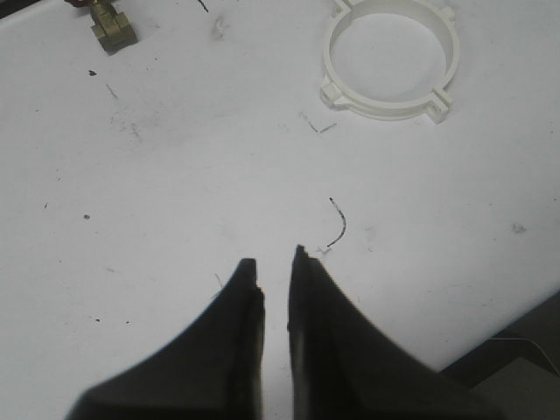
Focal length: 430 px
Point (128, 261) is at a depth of 34.6 centimetres.
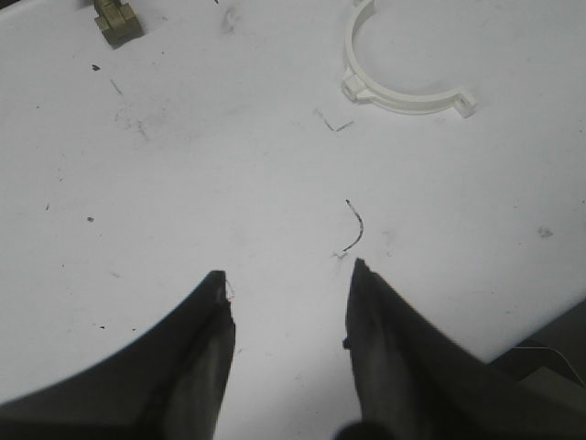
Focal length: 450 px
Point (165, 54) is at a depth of 41.0 centimetres.
